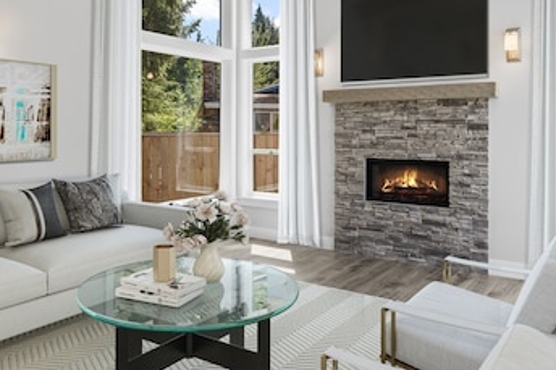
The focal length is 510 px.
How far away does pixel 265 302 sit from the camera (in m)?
2.40

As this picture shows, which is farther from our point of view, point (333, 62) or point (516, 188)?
point (333, 62)

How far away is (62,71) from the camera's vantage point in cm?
436

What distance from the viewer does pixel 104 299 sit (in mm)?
2467

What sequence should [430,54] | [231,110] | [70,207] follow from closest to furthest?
[70,207]
[430,54]
[231,110]

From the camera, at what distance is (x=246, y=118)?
20.8ft

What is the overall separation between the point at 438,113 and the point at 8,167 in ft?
12.4

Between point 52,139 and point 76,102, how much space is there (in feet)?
1.35

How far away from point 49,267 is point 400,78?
3534mm

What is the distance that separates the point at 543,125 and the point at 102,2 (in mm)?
3980

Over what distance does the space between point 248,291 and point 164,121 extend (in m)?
3.34

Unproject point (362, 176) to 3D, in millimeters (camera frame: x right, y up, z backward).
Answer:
(886, 97, -5316)

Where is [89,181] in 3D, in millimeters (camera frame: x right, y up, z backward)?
(-1528, 38, -4180)

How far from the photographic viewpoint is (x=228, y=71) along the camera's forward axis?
625cm

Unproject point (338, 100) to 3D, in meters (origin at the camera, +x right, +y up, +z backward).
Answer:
(0.64, 0.89, -5.27)

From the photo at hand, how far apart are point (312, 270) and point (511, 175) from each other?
197 cm

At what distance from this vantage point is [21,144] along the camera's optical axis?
4119 millimetres

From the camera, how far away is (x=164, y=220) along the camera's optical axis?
426 cm

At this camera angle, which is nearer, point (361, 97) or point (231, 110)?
point (361, 97)

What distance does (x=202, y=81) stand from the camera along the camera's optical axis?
6.03 m

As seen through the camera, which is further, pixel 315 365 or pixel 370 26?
pixel 370 26

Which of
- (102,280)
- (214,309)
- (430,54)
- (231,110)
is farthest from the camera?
(231,110)

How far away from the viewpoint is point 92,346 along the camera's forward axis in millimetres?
3212
